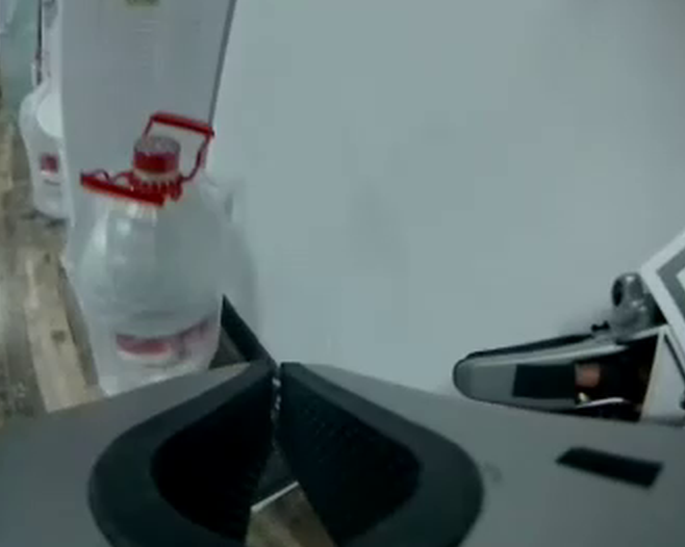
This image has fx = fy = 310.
Between the surface at [134, 161] and the surface at [305, 198], the lens is nearest to the surface at [134, 161].
The distance from the camera to the surface at [15, 111] exceeds that to the surface at [315, 77] by 0.509 metres.
Looking through the camera, the surface at [302, 398] is about 0.101 metres away.
In this image, the depth of the surface at [548, 152] is roughly 0.250 metres.
Along the camera's viewing axis, the surface at [277, 288] is 0.570 metres out.
The straight-line distance between the surface at [15, 111] and the surface at [315, 77] is 1.685 metres.
The Euclidean distance from the surface at [548, 152] to the surface at [277, 288] measures 0.458 metres.
